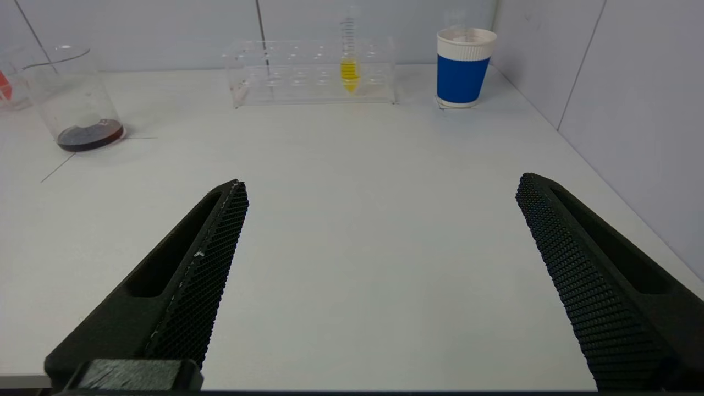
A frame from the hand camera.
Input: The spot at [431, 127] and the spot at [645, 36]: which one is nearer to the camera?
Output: The spot at [645, 36]
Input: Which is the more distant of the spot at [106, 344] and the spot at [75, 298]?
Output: The spot at [75, 298]
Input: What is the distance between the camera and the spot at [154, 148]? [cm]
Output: 43.3 cm
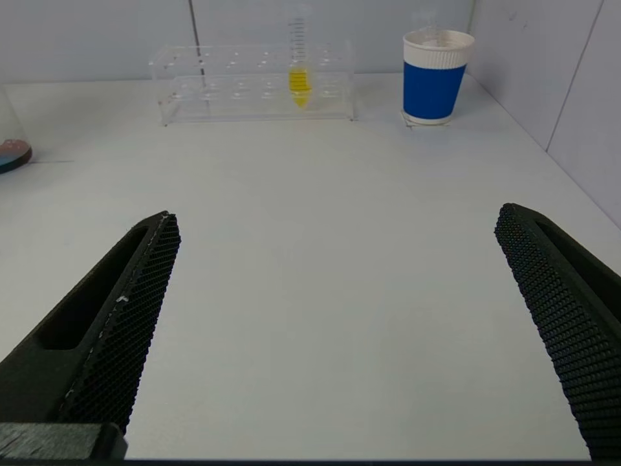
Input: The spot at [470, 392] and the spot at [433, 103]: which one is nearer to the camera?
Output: The spot at [470, 392]
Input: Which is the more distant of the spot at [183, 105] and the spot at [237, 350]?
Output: The spot at [183, 105]
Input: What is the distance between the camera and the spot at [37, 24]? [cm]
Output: 60.8 cm
